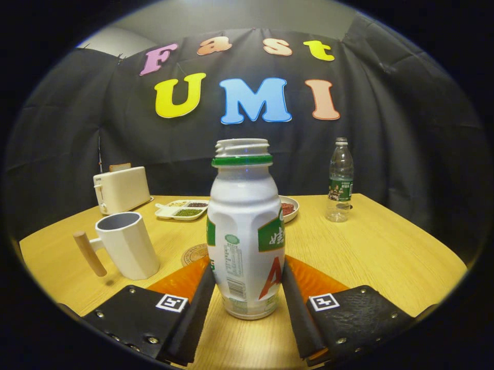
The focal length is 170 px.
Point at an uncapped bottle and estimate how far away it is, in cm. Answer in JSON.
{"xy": [246, 226], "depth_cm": 9.4}
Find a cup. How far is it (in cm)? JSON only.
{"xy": [125, 246], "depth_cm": 16.8}
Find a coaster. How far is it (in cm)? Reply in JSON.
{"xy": [194, 254], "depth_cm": 27.8}
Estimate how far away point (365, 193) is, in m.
0.775
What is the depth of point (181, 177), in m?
0.891
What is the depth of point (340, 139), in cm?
34.7
